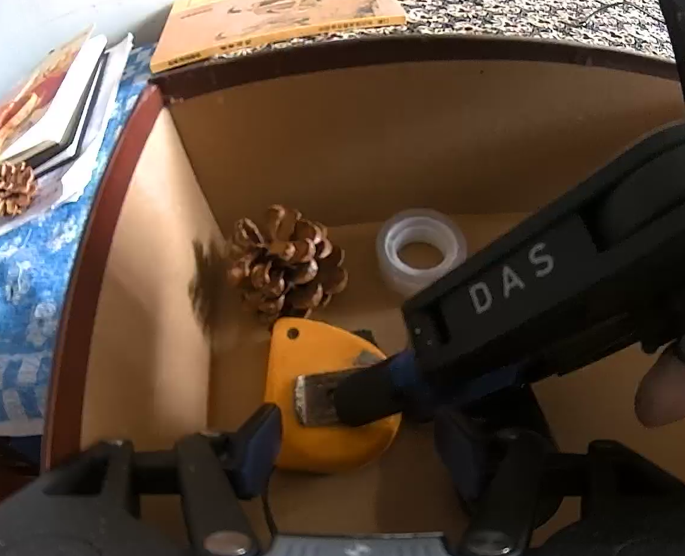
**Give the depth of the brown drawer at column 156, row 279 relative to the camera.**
~15 cm.

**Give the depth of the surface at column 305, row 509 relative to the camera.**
~17 cm.

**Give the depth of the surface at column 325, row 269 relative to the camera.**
~20 cm.

